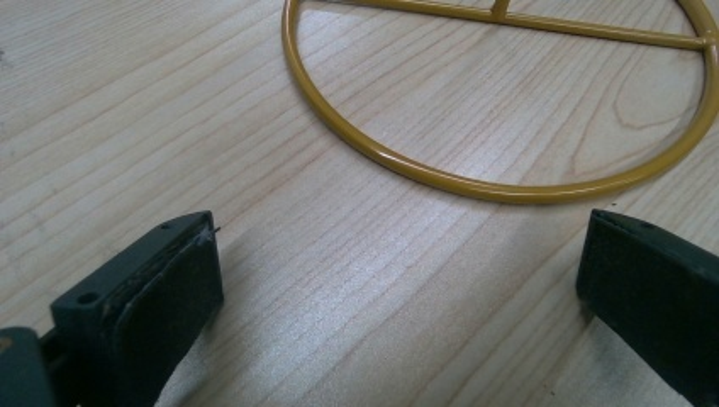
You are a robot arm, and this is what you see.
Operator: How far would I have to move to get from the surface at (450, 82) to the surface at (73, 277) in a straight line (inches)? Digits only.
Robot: 5.1
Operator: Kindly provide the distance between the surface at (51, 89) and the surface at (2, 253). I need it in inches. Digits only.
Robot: 2.4
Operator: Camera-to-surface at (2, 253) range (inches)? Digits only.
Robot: 4.1
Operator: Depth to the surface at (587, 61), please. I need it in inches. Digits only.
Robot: 5.2
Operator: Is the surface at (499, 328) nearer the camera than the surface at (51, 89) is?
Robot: Yep
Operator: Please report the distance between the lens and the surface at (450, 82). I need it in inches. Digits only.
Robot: 5.1
